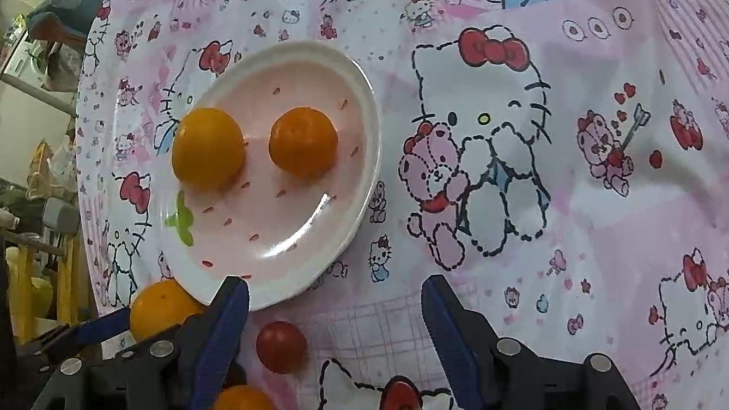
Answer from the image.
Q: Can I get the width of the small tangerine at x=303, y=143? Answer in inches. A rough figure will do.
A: 2 inches
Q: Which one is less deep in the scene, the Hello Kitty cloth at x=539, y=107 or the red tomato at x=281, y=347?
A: the Hello Kitty cloth
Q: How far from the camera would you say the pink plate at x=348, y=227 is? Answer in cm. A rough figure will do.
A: 17 centimetres
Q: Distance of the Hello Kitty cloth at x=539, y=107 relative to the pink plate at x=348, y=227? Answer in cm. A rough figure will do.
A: 12 centimetres
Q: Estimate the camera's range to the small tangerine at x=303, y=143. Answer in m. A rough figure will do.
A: 0.19 metres
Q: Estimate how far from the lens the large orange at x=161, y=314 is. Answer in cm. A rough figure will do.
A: 20 centimetres
